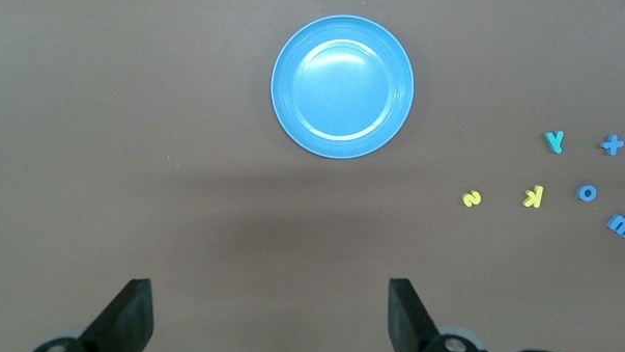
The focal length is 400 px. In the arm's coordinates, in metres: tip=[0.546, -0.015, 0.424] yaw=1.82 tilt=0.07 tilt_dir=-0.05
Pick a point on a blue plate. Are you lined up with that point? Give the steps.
Blue plate: at (342, 73)
Spot straight below the gripper: (295, 134)
Offset right in the picture ≈ 0.068 m
Offset up in the picture ≈ 0.084 m
Picture right, in the arm's axes = (cos(yaw), sin(yaw)) = (cos(1.82), sin(1.82)) = (-0.247, 0.969)
Picture up, in the arm's axes = (-sin(yaw), cos(yaw)) = (-0.969, -0.247)
Move = offset right × picture right + offset up × picture up = 0.068 × (-0.247, 0.969) + 0.084 × (-0.969, -0.247) = (-0.098, 0.045) m
New position = tip + move = (0.546, -0.015) + (-0.098, 0.045) = (0.448, 0.030) m
Length of the move = √((-0.098)² + 0.045²) = 0.108 m
Lined up (within 0.02 m)? 0.108 ≥ 0.02, so no
